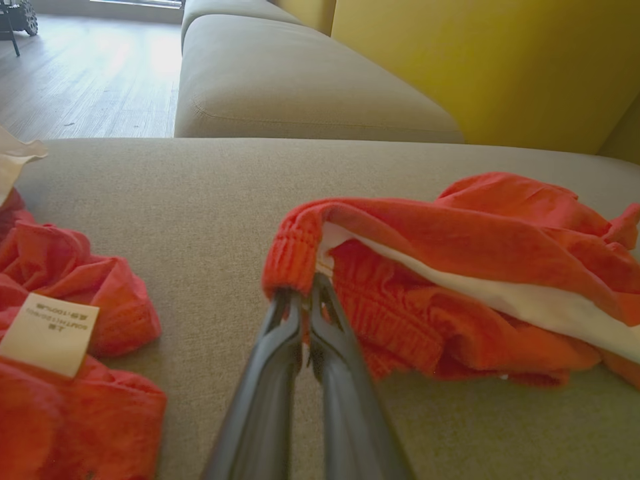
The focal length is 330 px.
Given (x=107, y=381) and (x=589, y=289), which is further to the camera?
(x=589, y=289)

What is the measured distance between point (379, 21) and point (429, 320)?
3.733 ft

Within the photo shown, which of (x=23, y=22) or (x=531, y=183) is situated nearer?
(x=531, y=183)

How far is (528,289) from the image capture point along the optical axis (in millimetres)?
154

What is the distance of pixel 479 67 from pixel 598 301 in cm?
66.0

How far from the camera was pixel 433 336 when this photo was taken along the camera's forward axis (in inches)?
5.17

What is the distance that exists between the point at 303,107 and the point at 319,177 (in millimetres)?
344

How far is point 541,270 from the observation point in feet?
0.51

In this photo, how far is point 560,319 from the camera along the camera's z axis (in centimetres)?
15.8

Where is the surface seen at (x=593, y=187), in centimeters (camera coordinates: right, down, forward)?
(33.1, -6.5, 40.3)

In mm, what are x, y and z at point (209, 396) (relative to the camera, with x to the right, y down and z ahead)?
(-50, 70, 145)

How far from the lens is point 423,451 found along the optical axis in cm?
14.7

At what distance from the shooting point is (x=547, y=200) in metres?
0.25

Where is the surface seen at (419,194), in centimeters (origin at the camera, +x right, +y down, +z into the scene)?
(9.0, -4.2, 30.6)

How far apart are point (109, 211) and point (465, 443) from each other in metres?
0.26

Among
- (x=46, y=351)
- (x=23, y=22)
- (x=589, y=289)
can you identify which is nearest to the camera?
(x=46, y=351)

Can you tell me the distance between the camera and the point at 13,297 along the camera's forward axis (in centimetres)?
13.0

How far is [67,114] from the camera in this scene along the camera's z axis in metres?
1.15

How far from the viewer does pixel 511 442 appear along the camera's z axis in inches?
6.18

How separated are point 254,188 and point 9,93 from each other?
163.2cm

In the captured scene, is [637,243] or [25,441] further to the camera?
[637,243]

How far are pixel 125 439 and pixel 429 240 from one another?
134mm

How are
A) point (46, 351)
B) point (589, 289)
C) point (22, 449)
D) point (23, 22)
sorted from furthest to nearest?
point (23, 22)
point (589, 289)
point (46, 351)
point (22, 449)
